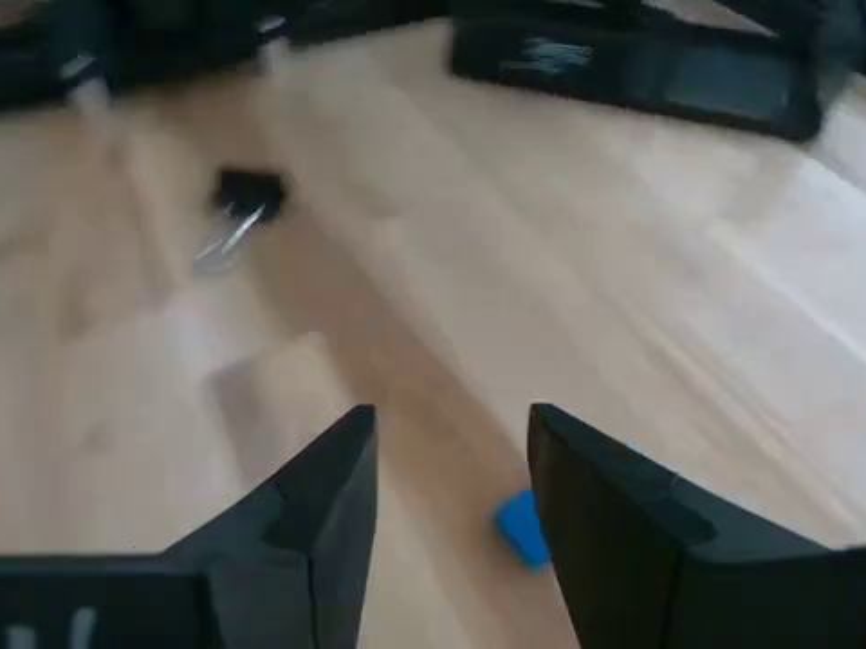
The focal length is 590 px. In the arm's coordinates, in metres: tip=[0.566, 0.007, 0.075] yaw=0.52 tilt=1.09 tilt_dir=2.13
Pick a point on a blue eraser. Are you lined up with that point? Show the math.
Blue eraser: pixel (520, 529)
Going straight down, the gripper lands at: (463, 571)
Gap right in the picture ≈ 0.017 m
Gap up in the picture ≈ 0.010 m
Picture right, in the arm's axes = (cos(yaw), sin(yaw)) = (cos(0.52), sin(0.52)) = (0.868, 0.497)
Picture up, in the arm's axes = (-sin(yaw), cos(yaw)) = (-0.497, 0.868)
Move = gap right × picture right + gap up × picture up = 0.017 × (0.868, 0.497) + 0.010 × (-0.497, 0.868) = (0.010, 0.017) m
Goal = tip + move = (0.566, 0.007) + (0.010, 0.017) = (0.576, 0.024) m
Distance to move = √(0.010² + 0.017²) = 0.01972 m
Lined up (within 0.02 m)? 0.01972 < 0.02, so yes
